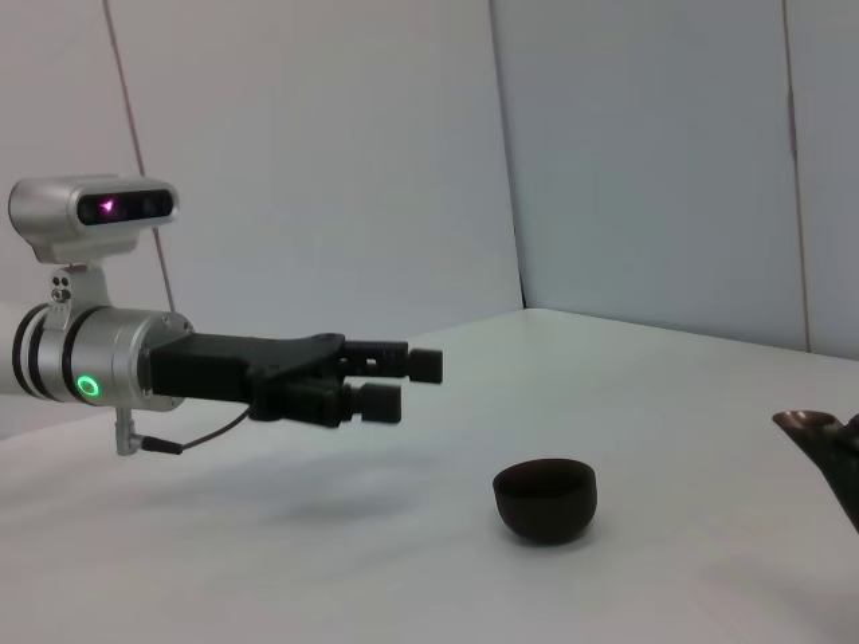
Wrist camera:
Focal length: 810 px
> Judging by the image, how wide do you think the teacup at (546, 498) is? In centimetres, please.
4.8 centimeters.
